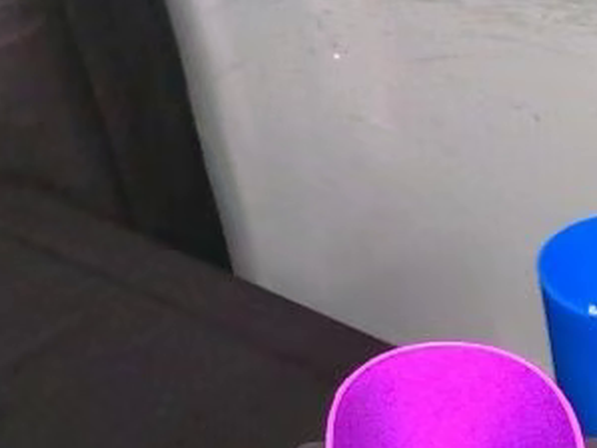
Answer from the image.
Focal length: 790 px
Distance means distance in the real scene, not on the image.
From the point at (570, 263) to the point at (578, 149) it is 43.0 cm.
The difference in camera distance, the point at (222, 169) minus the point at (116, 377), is 57.4 cm.
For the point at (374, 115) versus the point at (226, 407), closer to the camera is the point at (226, 407).
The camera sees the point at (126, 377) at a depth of 51.8 cm.
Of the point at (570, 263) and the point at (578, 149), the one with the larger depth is the point at (578, 149).
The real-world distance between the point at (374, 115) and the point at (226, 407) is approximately 43.3 cm.
